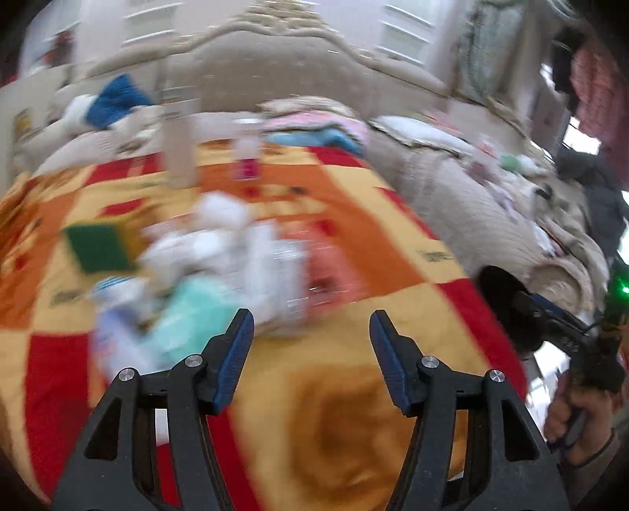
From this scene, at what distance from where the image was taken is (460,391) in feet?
0.202

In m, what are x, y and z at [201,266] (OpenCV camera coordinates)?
(-0.094, 0.008, 0.192)

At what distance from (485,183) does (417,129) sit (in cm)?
59.5

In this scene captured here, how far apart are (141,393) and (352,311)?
20.8 cm

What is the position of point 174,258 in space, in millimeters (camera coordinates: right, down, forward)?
(-120, 2, 189)

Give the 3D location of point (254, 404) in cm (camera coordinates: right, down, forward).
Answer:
(-4.3, 11.3, 15.7)

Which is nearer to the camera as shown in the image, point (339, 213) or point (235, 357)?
point (235, 357)

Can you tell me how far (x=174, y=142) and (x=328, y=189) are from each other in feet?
0.898

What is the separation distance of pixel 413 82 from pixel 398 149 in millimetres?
830

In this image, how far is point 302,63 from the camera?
3.779ft

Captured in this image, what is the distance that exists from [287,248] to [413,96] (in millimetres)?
1977

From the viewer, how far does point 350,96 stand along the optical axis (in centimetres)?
137.5

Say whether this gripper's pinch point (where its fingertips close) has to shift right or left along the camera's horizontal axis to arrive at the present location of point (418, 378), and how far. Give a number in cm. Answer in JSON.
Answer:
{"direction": "right", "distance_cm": 3.7}

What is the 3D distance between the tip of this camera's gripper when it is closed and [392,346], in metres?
0.055

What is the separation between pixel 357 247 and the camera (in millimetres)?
310

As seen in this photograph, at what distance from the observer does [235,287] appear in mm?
207

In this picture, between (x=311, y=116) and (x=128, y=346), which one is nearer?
(x=128, y=346)

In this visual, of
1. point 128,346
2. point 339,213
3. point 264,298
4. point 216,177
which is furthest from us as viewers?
point 216,177

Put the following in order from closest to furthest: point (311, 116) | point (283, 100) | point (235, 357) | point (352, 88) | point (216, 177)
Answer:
point (235, 357), point (216, 177), point (311, 116), point (283, 100), point (352, 88)

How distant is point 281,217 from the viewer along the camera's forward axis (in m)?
0.334

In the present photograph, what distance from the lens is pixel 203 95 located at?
3.790 ft

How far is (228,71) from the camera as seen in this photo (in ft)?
3.576

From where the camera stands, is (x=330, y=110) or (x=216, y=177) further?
(x=330, y=110)

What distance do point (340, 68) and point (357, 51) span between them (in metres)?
0.292

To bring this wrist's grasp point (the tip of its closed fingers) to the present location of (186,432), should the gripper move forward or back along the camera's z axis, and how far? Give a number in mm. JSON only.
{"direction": "back", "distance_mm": 86}

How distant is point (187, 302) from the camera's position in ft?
0.548

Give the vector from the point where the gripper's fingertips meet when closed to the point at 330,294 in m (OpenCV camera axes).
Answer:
(0.018, 0.000, 0.091)
